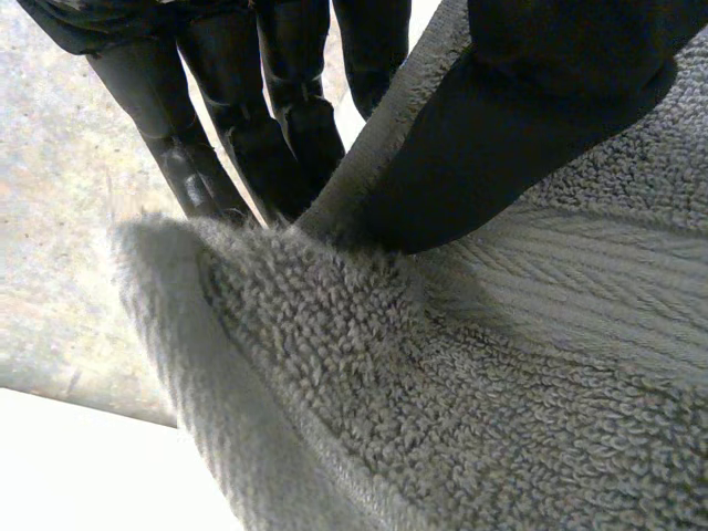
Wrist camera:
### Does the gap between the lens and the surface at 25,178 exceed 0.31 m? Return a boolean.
True

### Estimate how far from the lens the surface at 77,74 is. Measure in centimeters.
I'd say 44.9 cm.

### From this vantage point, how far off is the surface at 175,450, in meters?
It's roughly 0.521 m from the lens.

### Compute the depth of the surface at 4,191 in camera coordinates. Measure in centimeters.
Its depth is about 45.0 cm.

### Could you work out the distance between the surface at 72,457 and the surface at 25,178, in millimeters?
Somewhere around 294 mm.

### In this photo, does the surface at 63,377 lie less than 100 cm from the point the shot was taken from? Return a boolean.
True

